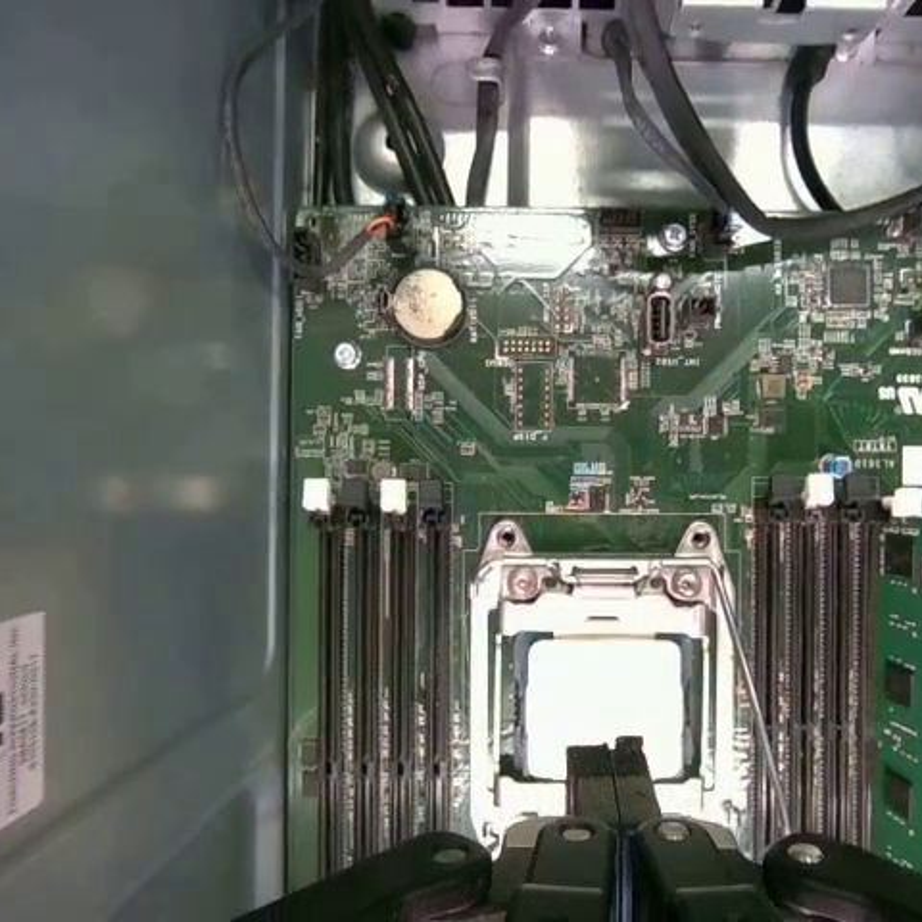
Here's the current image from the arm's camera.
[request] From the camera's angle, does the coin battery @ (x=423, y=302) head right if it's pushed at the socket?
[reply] yes
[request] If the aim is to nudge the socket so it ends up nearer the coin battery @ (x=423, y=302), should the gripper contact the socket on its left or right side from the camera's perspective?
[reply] right
